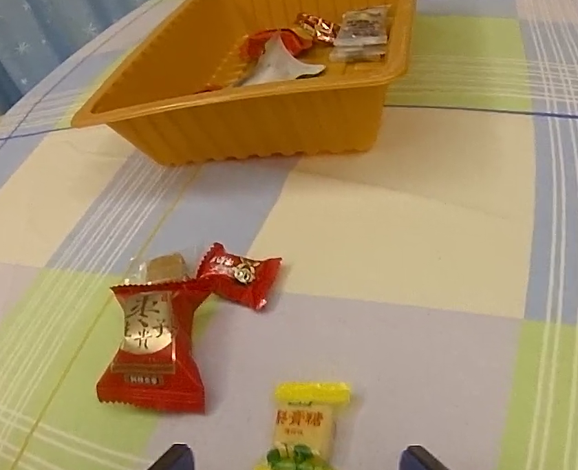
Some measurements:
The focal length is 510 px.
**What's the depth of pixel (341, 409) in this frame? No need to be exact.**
~20 centimetres

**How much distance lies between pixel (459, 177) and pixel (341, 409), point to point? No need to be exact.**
~16 centimetres

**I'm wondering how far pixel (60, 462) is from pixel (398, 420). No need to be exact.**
~16 centimetres

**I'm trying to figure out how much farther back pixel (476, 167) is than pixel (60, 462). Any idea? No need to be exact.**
~8 centimetres

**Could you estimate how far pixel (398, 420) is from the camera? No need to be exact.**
~19 centimetres

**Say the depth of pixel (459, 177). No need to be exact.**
~29 centimetres

